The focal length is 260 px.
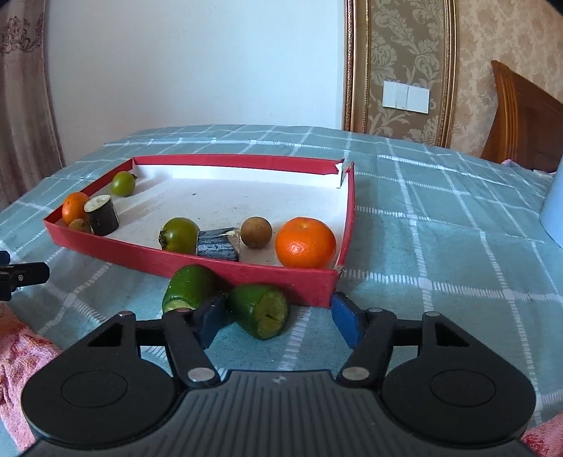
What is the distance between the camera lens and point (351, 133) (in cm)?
56.0

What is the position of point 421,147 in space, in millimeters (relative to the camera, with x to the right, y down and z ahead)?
(317, -193, 502)

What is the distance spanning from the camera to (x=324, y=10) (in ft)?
2.019

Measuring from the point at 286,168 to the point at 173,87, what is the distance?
0.736 m

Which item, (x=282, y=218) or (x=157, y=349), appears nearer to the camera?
(x=157, y=349)

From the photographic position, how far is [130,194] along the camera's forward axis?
0.310 meters

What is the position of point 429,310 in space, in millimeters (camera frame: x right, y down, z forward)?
(108, 54, 160)

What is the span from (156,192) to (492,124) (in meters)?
1.184

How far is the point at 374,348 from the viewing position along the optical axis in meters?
0.067

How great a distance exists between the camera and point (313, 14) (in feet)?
2.059

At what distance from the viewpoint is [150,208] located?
27.7cm

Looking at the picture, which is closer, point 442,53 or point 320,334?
point 320,334

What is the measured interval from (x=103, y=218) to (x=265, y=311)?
0.659 ft

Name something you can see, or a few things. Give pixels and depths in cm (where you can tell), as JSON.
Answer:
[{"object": "small brown fruit", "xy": [256, 232], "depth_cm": 21.0}, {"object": "pink towel", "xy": [21, 355]}, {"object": "red tray", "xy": [246, 272], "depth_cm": 15.8}, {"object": "pale blue kettle", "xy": [554, 211]}]

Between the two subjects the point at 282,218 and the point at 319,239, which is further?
the point at 282,218

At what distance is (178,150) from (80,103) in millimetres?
779

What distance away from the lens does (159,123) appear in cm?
84.0

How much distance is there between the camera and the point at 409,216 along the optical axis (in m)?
0.263
